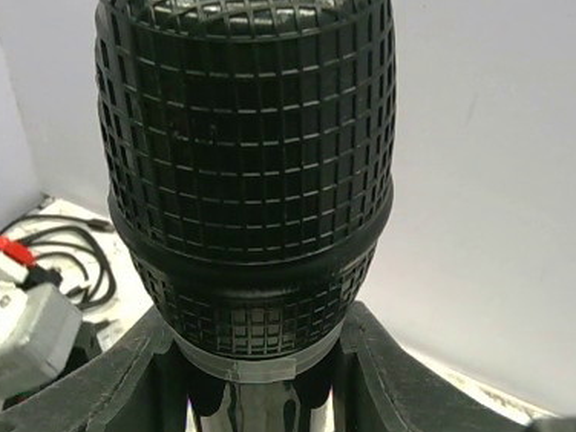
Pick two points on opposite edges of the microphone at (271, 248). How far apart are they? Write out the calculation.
Real size ≈ 3.6 cm
Edge pixels: (129, 248), (374, 248)
Apparent size = 374 − 129 = 245 px
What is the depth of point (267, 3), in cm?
6.4
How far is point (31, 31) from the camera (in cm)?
79.7
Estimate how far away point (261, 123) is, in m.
0.068
